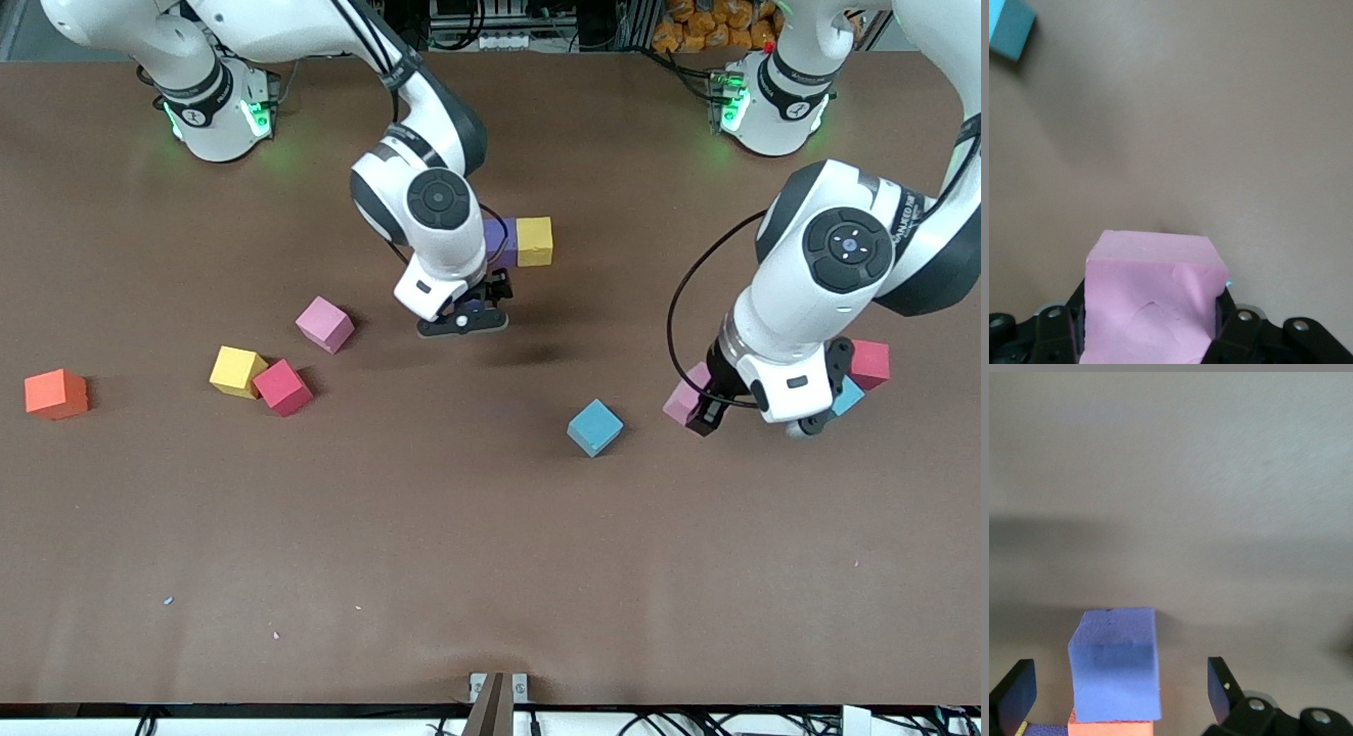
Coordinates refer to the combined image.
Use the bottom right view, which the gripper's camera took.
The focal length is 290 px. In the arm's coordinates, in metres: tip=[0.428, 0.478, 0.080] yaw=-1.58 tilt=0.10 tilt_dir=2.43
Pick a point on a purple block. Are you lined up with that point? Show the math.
Purple block: at (1116, 663)
Going straight down, the gripper lands at: (1126, 644)
Gap right in the picture ≈ -0.006 m
Gap up in the picture ≈ -0.012 m
Picture right, in the arm's axes = (cos(yaw), sin(yaw)) = (cos(-1.58), sin(-1.58)) = (-0.009, -1.000)
Picture up, in the arm's axes = (-sin(yaw), cos(yaw)) = (1.000, -0.009)
Move = gap right × picture right + gap up × picture up = -0.006 × (-0.009, -1.000) + (-0.012) × (1.000, -0.009) = (-0.012, 0.006) m
Target = tip + move = (0.428, 0.478) + (-0.012, 0.006) = (0.416, 0.484) m
Length of the move = √((-0.012)² + 0.006²) = 0.013 m
Lined up (within 0.02 m)? 0.013 < 0.02, so yes
